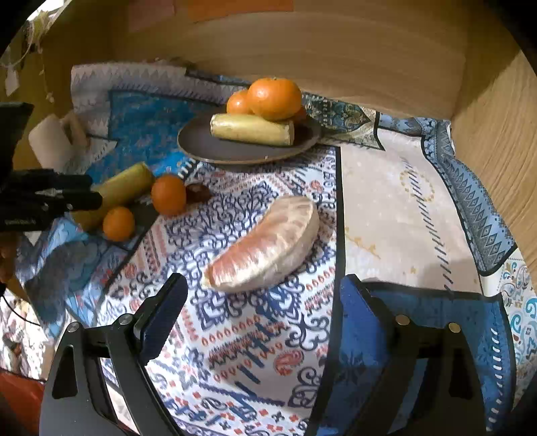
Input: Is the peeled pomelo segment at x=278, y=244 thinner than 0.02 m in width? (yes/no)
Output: No
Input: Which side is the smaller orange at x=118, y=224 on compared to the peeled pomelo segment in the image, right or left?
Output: left
